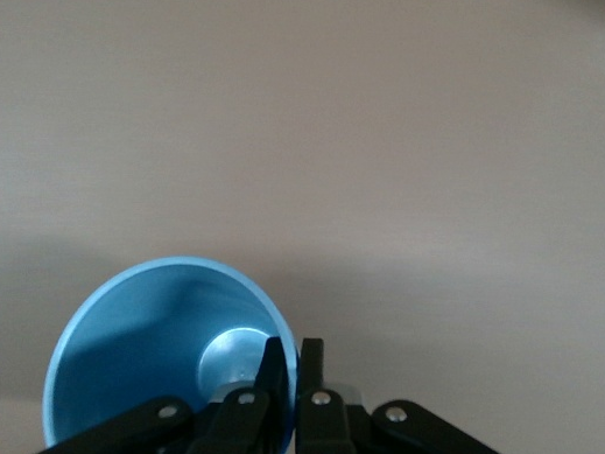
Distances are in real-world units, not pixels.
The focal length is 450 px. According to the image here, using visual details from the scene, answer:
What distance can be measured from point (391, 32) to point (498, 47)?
3.36 inches

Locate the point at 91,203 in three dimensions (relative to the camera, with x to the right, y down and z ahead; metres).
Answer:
(-0.113, -0.013, 0.247)

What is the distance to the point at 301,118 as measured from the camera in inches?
10.90

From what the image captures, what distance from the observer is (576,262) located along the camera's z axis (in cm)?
32.8

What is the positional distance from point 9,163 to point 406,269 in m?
0.233

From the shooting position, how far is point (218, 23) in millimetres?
265

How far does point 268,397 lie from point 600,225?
0.323 meters

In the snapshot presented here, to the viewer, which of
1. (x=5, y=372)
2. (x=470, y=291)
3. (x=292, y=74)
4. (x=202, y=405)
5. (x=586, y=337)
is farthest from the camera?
(x=586, y=337)

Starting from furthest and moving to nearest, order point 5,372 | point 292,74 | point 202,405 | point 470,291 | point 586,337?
point 586,337 → point 470,291 → point 292,74 → point 5,372 → point 202,405

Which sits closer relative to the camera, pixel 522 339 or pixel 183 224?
pixel 183 224

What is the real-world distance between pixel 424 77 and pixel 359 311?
16.1 centimetres

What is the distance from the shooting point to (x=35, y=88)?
241 mm

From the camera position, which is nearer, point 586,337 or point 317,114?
point 317,114

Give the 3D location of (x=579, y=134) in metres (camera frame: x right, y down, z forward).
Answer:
(0.212, -0.070, 0.332)

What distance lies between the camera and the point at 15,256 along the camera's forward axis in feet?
0.780

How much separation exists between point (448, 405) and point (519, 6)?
289mm

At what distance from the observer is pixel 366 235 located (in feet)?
0.939

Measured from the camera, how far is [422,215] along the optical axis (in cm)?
29.6

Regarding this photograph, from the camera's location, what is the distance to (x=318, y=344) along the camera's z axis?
0.516 ft

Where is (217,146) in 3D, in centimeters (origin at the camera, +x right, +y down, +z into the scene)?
(-4.9, -4.7, 26.4)

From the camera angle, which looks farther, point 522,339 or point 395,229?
point 522,339

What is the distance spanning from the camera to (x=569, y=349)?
1.065 ft

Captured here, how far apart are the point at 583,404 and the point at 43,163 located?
0.391 m
